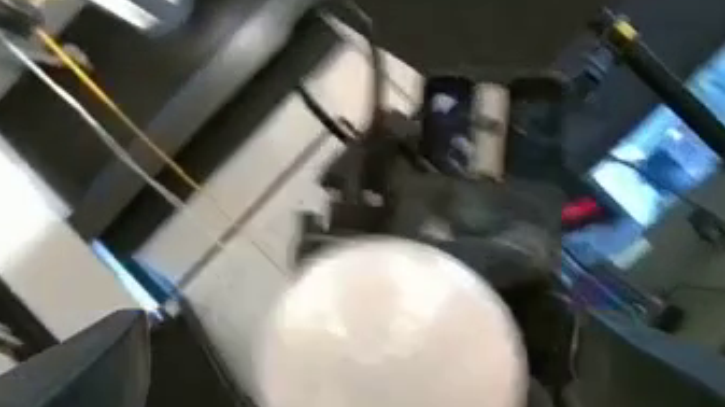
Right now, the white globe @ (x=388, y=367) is 32 millimetres from the gripper tips.
